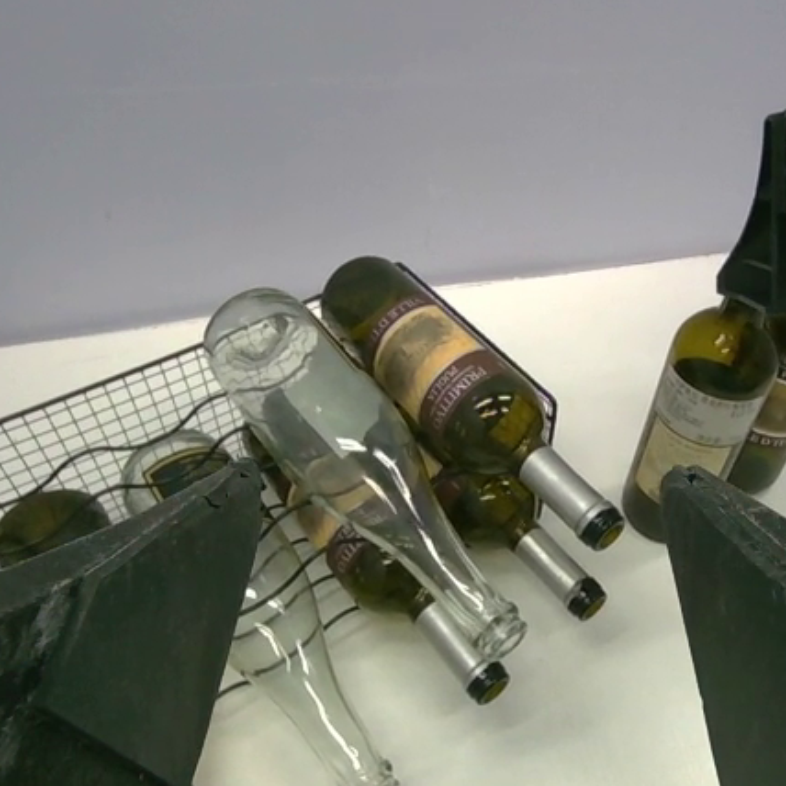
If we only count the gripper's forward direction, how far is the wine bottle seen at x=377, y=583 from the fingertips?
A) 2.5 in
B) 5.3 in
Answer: B
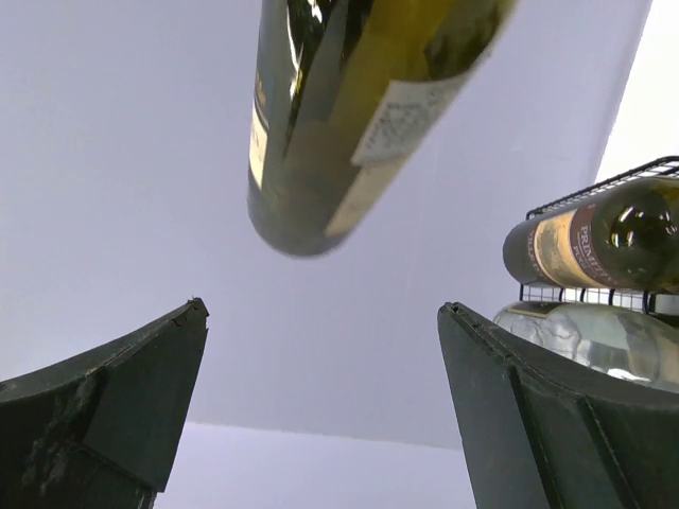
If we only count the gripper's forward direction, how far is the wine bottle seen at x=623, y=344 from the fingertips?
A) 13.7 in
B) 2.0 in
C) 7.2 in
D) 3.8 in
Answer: B
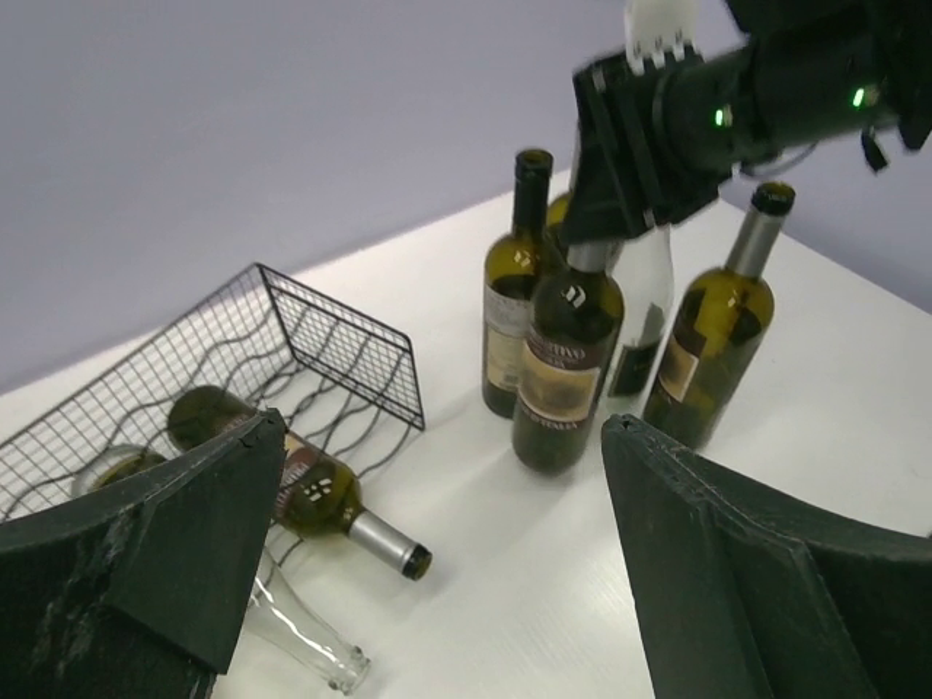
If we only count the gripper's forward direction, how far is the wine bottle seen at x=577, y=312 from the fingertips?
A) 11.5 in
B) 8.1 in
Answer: B
